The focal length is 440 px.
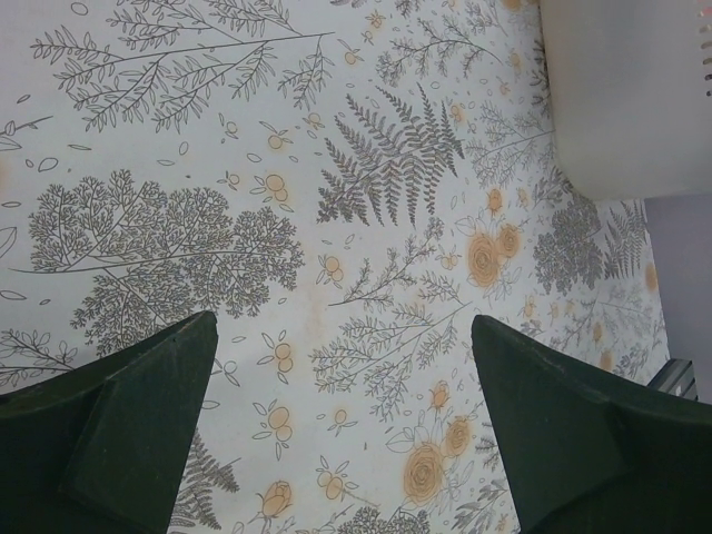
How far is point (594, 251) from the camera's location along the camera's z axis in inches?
19.19

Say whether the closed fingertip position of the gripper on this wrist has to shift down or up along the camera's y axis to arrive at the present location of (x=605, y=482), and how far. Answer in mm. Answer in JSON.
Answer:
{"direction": "down", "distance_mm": 18}

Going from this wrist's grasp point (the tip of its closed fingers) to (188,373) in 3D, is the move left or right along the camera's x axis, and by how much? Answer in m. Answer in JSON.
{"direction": "left", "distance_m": 0.044}

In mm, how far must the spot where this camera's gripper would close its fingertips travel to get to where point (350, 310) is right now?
128

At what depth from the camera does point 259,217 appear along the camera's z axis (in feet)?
0.797

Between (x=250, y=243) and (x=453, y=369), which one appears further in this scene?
(x=453, y=369)

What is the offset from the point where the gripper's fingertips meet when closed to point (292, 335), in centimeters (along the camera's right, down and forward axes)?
(-3.0, 1.9, 10.2)

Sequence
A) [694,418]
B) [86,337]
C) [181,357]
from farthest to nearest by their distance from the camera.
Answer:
[86,337] > [181,357] > [694,418]

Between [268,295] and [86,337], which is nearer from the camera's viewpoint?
[86,337]

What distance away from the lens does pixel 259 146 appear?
9.66 inches

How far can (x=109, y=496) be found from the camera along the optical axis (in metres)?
0.084

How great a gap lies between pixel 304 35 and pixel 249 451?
24.6 cm

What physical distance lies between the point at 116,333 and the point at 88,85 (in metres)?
0.113

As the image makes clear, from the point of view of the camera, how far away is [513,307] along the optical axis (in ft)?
1.262

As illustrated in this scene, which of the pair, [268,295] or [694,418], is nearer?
[694,418]

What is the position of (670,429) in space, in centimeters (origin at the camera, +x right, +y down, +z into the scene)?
(4.4, 2.2, 5.9)

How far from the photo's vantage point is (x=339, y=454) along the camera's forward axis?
26.6 cm

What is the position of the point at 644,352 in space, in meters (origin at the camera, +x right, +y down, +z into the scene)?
(0.384, 0.105, 0.557)

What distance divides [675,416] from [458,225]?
29.0 centimetres

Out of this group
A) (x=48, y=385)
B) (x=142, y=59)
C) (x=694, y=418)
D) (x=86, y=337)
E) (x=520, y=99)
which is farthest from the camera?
(x=520, y=99)

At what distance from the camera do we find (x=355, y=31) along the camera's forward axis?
29.3cm

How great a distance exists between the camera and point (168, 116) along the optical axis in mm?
216

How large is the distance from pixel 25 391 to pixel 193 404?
5.2 centimetres

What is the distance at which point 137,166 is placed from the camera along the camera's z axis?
0.677ft

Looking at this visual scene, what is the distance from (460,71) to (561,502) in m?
0.347

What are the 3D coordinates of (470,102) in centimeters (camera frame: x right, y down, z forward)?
(10.3, -14.1, 36.4)

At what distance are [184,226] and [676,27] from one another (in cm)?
39.7
